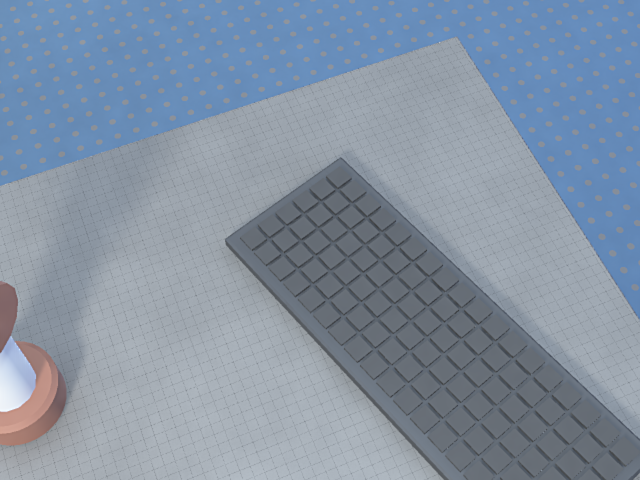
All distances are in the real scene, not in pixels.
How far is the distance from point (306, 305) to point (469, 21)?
1.325 m

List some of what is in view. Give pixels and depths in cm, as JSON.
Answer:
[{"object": "keyboard", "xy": [427, 340], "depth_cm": 75.6}]

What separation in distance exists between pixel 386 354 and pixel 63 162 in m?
1.193

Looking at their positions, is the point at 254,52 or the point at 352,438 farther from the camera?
the point at 254,52

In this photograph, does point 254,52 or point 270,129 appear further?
point 254,52

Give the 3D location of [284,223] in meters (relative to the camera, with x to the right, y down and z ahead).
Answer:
(-0.030, -0.014, 0.816)

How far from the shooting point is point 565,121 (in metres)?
1.827

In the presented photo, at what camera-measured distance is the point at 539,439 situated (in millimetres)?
717

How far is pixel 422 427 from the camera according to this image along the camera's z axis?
720mm

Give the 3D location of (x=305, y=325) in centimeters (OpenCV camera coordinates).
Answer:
(-1.2, 6.9, 76.9)

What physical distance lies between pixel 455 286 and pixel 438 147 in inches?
5.93

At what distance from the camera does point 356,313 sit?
0.769 meters

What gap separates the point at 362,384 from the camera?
2.435ft

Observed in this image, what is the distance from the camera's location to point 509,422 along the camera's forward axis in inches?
28.52

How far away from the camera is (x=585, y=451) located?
2.327 feet

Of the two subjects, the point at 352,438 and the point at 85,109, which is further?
the point at 85,109

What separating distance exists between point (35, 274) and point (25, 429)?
150 millimetres

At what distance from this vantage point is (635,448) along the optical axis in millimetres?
710
